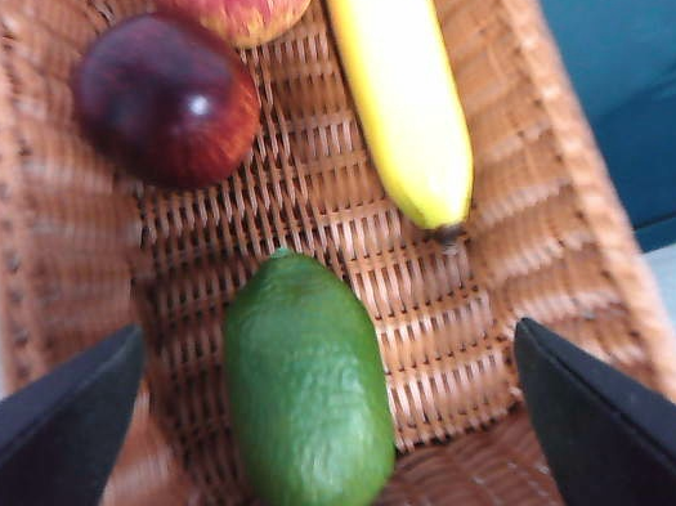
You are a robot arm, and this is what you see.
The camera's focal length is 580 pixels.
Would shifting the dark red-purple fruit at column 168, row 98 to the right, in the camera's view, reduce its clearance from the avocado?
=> yes
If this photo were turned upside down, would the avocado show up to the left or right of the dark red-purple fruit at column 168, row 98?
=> left
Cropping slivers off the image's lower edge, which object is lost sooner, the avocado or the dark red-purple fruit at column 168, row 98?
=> the avocado
